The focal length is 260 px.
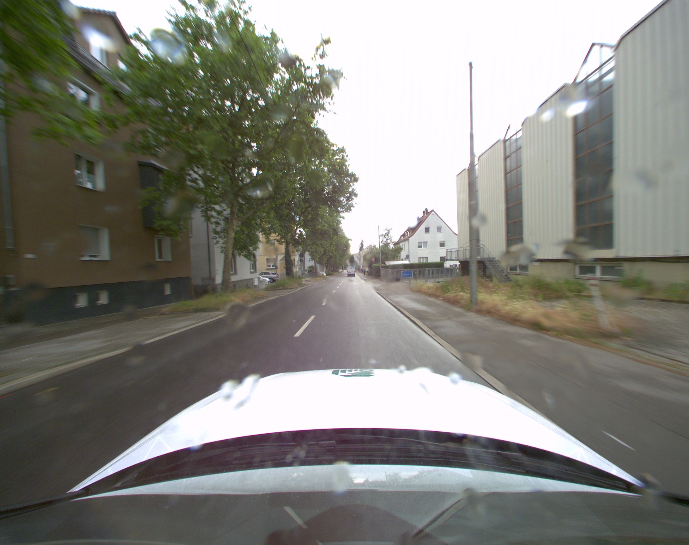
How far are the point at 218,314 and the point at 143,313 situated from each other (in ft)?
18.8

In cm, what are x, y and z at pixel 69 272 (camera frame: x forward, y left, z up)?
(1046, 1137, -6)

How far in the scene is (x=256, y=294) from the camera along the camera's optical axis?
46.0ft

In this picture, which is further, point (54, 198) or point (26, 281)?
point (54, 198)

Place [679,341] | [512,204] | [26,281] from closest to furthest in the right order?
[679,341] < [26,281] < [512,204]

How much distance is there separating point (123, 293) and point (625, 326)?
18.6 meters

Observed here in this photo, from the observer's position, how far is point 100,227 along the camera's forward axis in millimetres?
11905

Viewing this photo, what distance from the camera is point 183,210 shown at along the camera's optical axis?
10754 mm

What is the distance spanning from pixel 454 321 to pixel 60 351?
9049mm

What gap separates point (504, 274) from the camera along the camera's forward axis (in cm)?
1896

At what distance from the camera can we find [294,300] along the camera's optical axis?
14.3 m

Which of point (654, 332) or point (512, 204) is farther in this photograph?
point (512, 204)

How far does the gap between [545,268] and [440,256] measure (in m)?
32.6

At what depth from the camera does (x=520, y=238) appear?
17704mm

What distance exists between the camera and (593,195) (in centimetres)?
1232

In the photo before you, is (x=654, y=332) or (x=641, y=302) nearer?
(x=654, y=332)

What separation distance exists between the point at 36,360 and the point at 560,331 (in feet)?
33.6

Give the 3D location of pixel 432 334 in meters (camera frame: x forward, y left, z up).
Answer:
(6.12, -1.97, -1.48)

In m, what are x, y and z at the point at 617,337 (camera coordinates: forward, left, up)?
(4.87, -5.07, -1.25)

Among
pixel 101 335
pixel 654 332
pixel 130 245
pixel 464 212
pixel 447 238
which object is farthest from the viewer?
pixel 447 238

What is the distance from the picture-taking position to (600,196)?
1189 centimetres

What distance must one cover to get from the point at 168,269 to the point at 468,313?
17.2 meters

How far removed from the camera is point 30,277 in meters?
9.20
